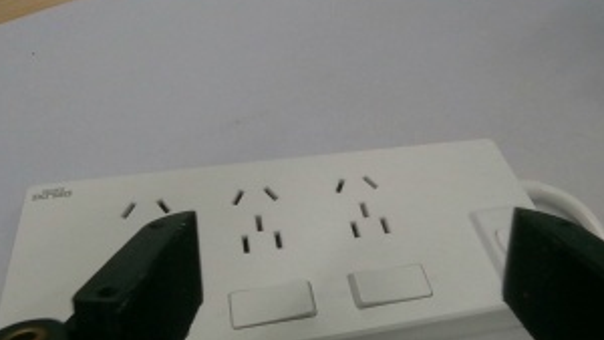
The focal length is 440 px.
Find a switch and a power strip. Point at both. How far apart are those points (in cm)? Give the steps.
Switch: pixel (395, 284), depth ≈ 16.1 cm
Power strip: pixel (355, 246), depth ≈ 17.1 cm
Offset across the image ≈ 1.9 cm
Depth offset = 17.1 − 16.1 = 1.0 cm
Distance = √(offset across the image² + depth offset²) = √(1.9² + 1.0²) = 2.1 cm
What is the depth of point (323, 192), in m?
0.186
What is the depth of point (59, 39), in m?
0.282
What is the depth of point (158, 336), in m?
0.077
